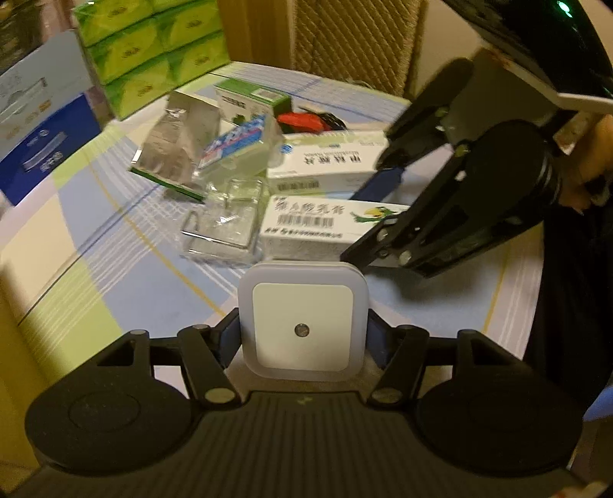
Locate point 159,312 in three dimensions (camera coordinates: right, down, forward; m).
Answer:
(-0.115, 0.053, 0.204)

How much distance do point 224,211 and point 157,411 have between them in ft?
0.677

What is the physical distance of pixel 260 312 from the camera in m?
0.121

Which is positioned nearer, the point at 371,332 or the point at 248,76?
the point at 371,332

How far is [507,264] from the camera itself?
204mm

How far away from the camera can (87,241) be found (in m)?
0.254

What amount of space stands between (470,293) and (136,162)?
31.4 cm

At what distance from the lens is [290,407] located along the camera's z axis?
58 millimetres

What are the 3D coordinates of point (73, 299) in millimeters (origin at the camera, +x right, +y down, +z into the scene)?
(-229, 52, 214)

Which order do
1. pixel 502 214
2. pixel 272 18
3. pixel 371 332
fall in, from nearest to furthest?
pixel 502 214
pixel 371 332
pixel 272 18

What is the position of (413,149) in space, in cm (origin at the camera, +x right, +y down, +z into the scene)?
(7.9, -7.0, 18.6)

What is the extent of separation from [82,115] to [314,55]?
0.767 meters

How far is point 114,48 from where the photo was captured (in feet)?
1.033

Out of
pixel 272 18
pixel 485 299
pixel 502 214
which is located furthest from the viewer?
pixel 272 18

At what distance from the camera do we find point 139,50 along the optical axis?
352 mm

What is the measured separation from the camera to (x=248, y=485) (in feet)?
0.116

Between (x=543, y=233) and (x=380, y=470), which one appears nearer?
(x=380, y=470)

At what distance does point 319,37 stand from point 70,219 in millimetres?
903

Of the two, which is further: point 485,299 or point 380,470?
point 485,299

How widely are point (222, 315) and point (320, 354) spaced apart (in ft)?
0.346

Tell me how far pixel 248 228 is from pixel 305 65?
2.982 feet

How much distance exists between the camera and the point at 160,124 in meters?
0.255

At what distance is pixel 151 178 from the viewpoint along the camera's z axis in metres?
0.242
